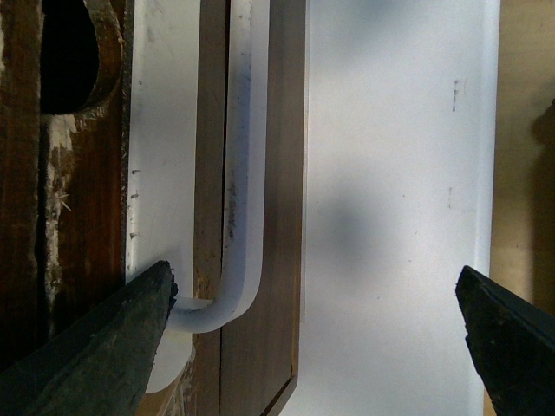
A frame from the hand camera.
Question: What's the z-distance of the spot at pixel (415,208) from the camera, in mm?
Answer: 243

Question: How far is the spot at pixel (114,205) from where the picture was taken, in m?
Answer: 0.097

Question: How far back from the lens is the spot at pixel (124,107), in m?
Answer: 0.099

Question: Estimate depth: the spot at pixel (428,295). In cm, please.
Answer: 24.0

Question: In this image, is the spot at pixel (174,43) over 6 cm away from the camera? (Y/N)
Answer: Y

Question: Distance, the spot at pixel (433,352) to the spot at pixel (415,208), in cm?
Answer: 10.1

